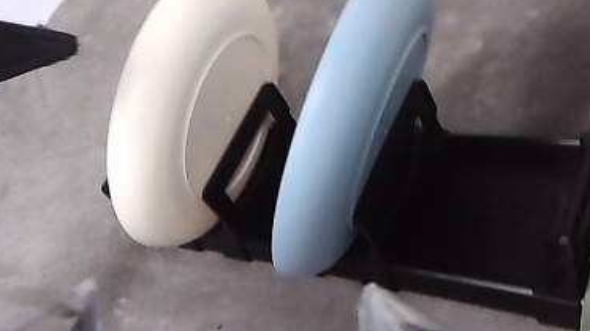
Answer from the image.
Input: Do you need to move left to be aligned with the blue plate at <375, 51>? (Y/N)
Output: N
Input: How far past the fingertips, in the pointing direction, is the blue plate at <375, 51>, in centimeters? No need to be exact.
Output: 21 centimeters
